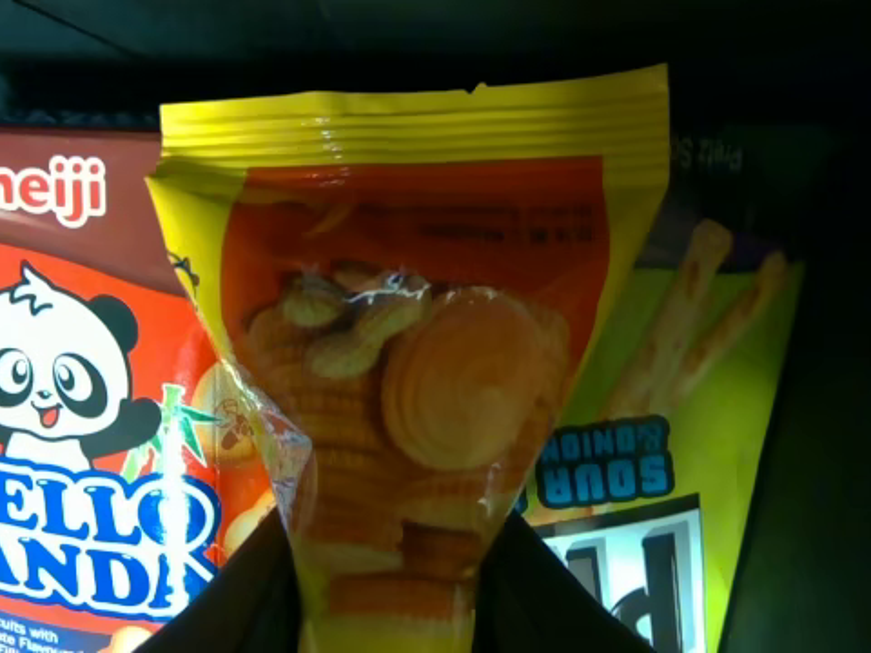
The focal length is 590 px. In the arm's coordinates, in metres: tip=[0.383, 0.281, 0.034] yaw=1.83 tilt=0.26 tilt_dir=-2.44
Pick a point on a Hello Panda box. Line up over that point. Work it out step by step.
Hello Panda box: pixel (75, 472)
Going straight down, the gripper lands at: (381, 539)
Offset right in the picture ~ -0.050 m
Offset up in the picture ~ 0.010 m
Picture right, in the arm's axes = (cos(yaw), sin(yaw)) = (cos(1.83), sin(1.83)) = (-0.256, 0.967)
Picture up, in the arm's axes = (-sin(yaw), cos(yaw)) = (-0.967, -0.256)
Move = offset right * picture right + offset up * picture up = -0.050 * (-0.256, 0.967) + 0.010 * (-0.967, -0.256) = (0.003, -0.051) m
New position = tip + move = (0.383, 0.281) + (0.003, -0.051) = (0.386, 0.230) m
Distance to move = sqrt(0.003**2 + (-0.051)**2) = 0.051 m
Lined up before the move (within 0.02 m)? 0.051 >= 0.02, so no
